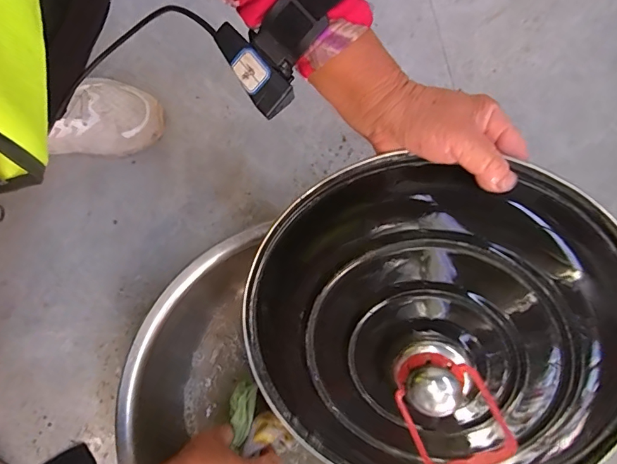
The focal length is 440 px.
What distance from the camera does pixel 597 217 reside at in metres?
0.310

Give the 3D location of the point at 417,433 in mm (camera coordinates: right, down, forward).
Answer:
(81, 151, 337)

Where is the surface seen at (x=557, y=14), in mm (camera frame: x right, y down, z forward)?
(351, -306, 637)

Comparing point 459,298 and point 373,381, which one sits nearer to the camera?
point 459,298

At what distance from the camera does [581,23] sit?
2.094 feet

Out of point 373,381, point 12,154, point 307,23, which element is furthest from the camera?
point 373,381

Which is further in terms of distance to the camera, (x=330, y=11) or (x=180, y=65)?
(x=180, y=65)

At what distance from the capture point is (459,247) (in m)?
0.317

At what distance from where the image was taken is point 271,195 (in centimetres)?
56.8

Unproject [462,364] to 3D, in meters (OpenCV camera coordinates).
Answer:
(0.111, 0.095, 0.325)

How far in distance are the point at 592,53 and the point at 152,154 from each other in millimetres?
616

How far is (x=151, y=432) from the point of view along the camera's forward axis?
49.5cm

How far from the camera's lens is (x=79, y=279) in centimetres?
53.1

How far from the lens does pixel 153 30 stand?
0.570 m

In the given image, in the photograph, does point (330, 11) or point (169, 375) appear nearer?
point (330, 11)

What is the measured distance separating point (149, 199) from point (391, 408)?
1.244ft

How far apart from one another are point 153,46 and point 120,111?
117 mm

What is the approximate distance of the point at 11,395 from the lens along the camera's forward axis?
20.04 inches

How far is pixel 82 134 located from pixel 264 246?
0.292 metres

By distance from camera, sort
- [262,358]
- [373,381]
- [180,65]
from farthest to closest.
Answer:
[180,65] → [262,358] → [373,381]

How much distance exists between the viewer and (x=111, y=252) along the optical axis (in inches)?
21.19

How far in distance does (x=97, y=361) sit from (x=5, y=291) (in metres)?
0.139

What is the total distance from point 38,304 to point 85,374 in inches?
4.04
